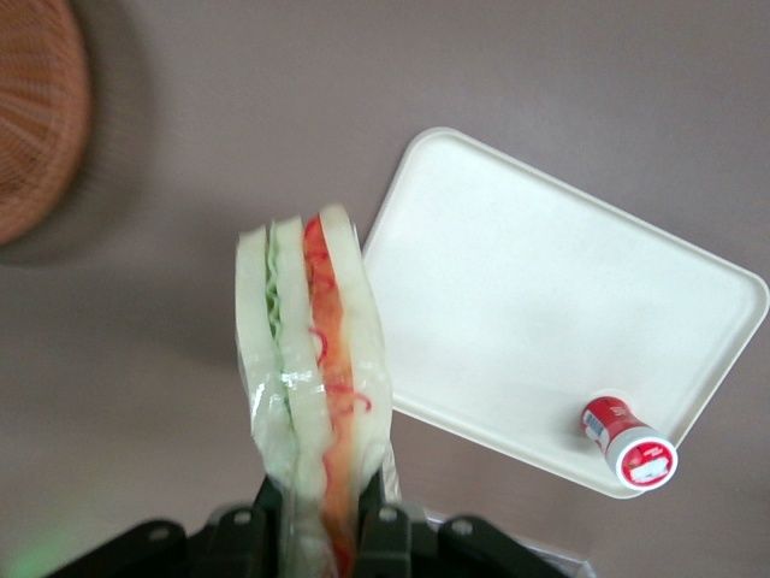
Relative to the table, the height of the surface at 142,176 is 0.0 inches.
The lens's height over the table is 17.4 inches.
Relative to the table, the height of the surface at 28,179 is 0.8 inches.
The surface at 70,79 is 2.3 inches above the table.
